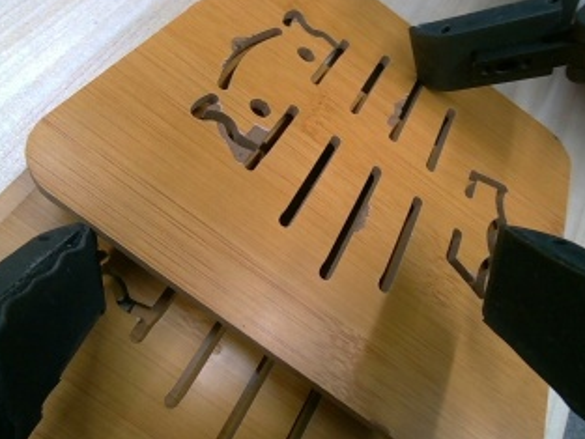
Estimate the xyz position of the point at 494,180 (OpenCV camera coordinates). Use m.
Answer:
(0.068, -0.013, 0.143)

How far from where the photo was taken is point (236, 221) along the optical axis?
0.317 feet

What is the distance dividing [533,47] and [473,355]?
0.291 feet

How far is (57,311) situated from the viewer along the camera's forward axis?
0.07 metres

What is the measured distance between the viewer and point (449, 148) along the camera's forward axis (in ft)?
0.46

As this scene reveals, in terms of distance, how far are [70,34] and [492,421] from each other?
0.16 m

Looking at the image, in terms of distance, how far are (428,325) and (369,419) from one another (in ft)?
0.10

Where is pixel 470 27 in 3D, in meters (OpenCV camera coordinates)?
(0.053, -0.058, 0.126)

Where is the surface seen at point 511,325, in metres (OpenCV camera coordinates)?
(0.045, 0.022, 0.087)

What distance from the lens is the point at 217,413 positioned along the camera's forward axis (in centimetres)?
9.7

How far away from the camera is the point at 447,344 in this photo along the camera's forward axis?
107mm

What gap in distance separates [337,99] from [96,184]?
0.08 meters

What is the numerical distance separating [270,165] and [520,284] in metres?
0.06

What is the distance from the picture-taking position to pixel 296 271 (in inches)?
3.85

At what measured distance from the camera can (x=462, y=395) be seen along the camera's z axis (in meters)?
0.10

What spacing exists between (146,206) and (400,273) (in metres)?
0.07

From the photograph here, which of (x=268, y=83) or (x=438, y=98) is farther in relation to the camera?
(x=438, y=98)

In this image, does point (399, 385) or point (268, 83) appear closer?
point (399, 385)

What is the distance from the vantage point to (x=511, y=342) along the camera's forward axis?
0.288 ft

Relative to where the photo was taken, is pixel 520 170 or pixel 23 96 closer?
pixel 23 96

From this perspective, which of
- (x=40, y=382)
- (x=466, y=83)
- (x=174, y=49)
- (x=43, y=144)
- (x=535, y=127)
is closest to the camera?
(x=40, y=382)

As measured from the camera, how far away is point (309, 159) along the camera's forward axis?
0.11 metres

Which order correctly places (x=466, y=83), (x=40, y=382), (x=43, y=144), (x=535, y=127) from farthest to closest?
(x=535, y=127), (x=466, y=83), (x=43, y=144), (x=40, y=382)
